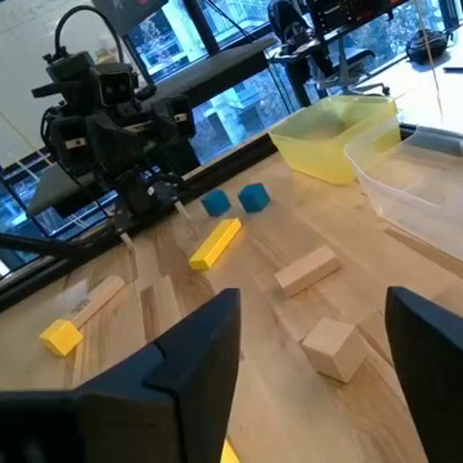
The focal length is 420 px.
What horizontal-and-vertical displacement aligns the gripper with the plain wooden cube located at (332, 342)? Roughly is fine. Adjust 3 centimetres right and 12 centimetres down.
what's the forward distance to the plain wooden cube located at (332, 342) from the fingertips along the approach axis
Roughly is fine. 15 centimetres along the approach axis.
